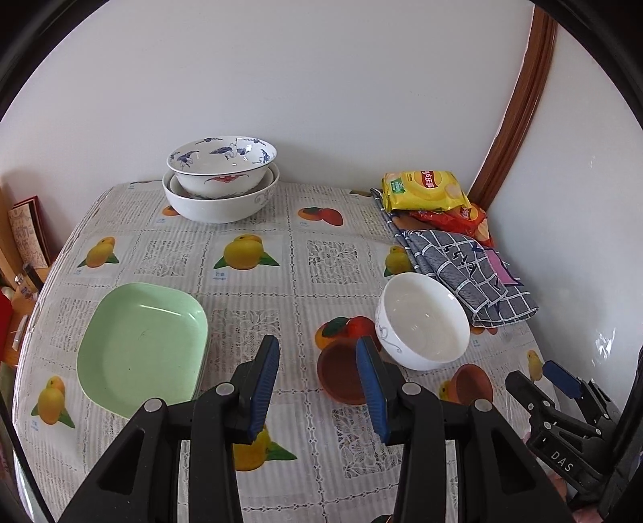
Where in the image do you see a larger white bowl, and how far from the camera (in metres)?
(219, 201), 0.299 metres

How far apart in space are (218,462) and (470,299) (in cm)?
33.9

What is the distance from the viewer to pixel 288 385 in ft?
0.77

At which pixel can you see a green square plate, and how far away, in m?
(143, 342), 0.210 m

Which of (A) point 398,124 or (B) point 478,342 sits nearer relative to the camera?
(B) point 478,342

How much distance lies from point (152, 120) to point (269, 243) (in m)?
0.37

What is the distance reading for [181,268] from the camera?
0.970ft

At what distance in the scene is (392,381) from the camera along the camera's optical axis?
8.0 cm

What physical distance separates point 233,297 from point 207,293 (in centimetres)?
3.4

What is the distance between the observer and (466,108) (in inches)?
16.31

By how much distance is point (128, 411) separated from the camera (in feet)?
0.53

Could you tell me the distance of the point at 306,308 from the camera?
0.986 ft

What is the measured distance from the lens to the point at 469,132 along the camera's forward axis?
467 mm

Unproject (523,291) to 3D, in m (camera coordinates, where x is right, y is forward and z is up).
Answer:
(0.413, 0.367, -0.022)

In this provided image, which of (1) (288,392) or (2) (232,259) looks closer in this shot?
(1) (288,392)

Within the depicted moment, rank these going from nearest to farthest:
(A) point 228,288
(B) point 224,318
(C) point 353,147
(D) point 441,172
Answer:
(B) point 224,318
(A) point 228,288
(D) point 441,172
(C) point 353,147

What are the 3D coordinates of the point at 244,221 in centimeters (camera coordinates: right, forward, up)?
(-11.9, 38.6, 9.7)

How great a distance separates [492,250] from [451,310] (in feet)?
0.94

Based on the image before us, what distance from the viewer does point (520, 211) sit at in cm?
48.2

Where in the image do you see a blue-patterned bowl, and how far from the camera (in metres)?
(223, 163), 0.405 metres
